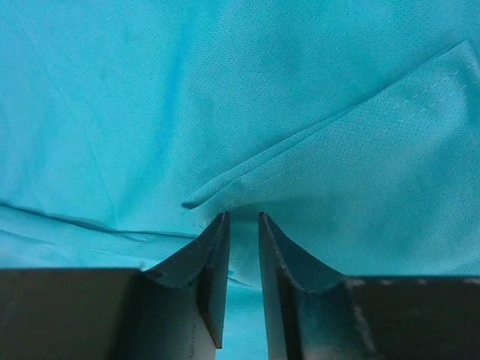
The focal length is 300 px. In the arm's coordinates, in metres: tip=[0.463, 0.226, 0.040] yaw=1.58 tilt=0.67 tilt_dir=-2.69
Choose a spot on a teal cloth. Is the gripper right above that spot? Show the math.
Teal cloth: at (154, 116)
Spot straight below the gripper: (255, 206)
Gap right in the image ≈ -0.062 m
Gap up in the image ≈ 0.050 m
Image right, in the arm's axes = (cos(yaw), sin(yaw)) = (cos(1.58), sin(1.58)) = (-0.009, 1.000)
Image up, in the arm's axes = (-sin(yaw), cos(yaw)) = (-1.000, -0.009)
Move = gap right × image right + gap up × image up = -0.062 × (-0.009, 1.000) + 0.050 × (-1.000, -0.009) = (-0.049, -0.062) m
Target = tip + move = (0.463, 0.226) + (-0.049, -0.062) = (0.414, 0.164) m
Distance to move = √((-0.049)² + (-0.062)²) = 0.079 m
Lined up (within 0.02 m)? 0.079 ≥ 0.02, so no
